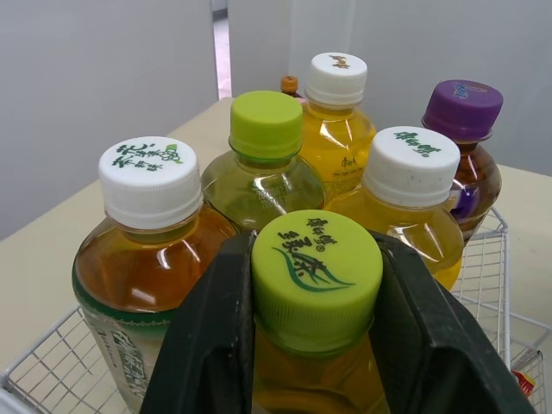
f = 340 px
How far away does the green cap seen at (316, 275) sit from the point where this was shot? Answer in a sentence.

Seen from the camera, the green cap seen at (316, 275) lies at a depth of 7.4 centimeters.

Width across the green cap seen at (316, 275), please. Answer in a sentence.

Width-wise, the green cap seen at (316, 275) comes in at 2.7 centimeters.

